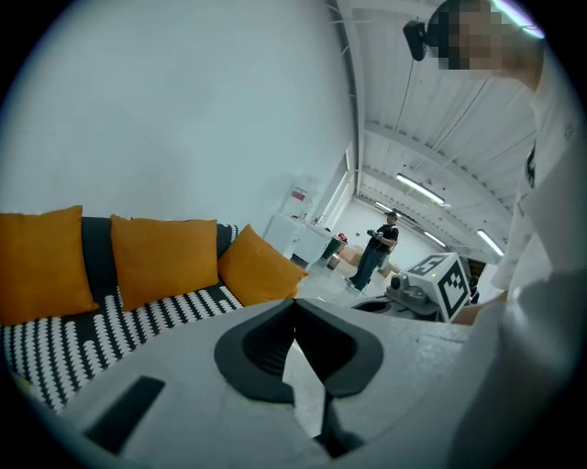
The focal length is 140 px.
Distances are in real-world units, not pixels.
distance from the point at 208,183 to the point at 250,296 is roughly 2.3 feet
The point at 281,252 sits 4.7 feet from the camera.
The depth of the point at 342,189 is 13.1 feet.
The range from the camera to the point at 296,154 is 4.1 feet.
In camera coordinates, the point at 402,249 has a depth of 15.3 feet.
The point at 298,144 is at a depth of 3.9 feet.
